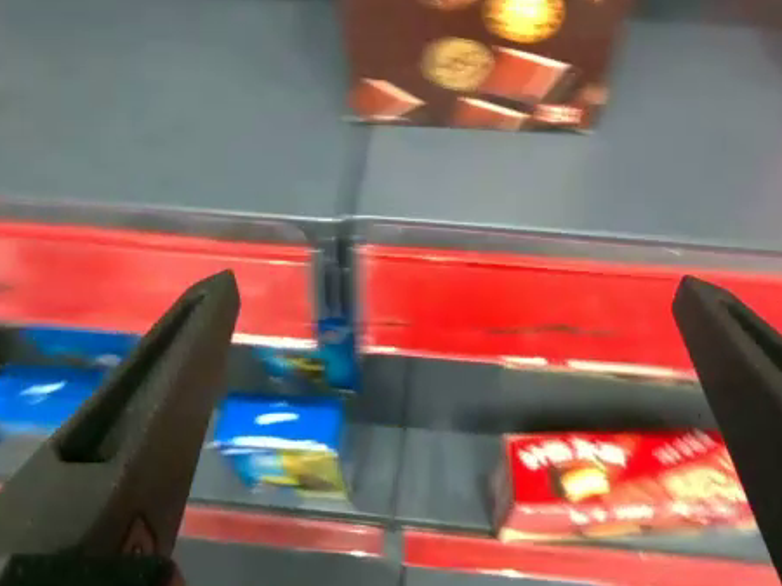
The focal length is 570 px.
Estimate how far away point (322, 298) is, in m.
0.206
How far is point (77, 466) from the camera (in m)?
0.073
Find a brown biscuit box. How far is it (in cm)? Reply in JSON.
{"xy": [478, 63], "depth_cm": 19.8}
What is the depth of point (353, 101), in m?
0.212
